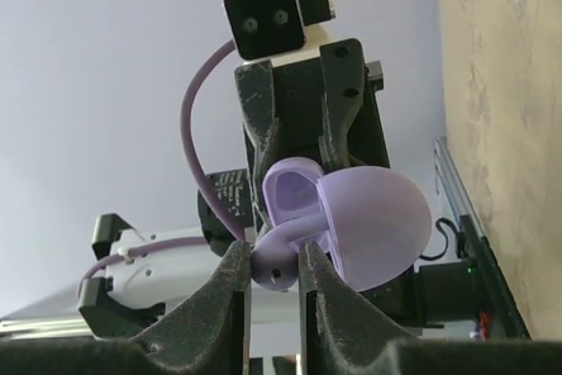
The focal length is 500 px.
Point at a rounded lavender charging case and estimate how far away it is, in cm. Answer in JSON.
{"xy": [366, 214], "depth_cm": 14.5}
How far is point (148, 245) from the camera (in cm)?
43.6
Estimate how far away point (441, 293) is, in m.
0.51
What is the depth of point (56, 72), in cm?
76.4
